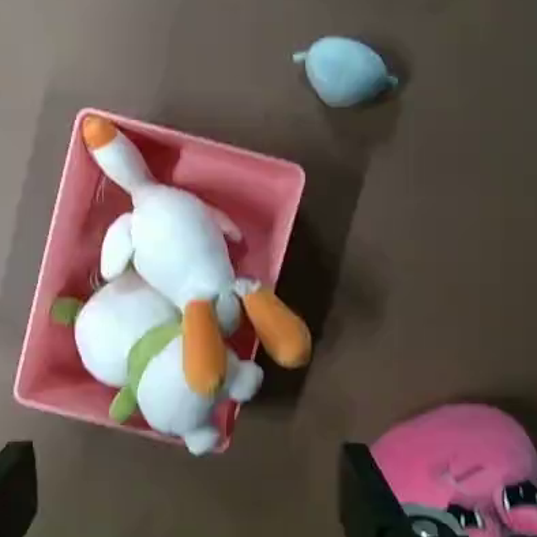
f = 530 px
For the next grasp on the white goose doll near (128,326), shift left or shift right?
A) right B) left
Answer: B)
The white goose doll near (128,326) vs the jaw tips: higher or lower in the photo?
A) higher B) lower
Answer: A)
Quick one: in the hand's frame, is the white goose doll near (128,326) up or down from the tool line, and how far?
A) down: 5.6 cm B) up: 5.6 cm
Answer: A)
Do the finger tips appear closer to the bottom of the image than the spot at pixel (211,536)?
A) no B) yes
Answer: A)
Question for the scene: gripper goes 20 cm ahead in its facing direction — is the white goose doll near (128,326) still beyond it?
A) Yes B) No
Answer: A)
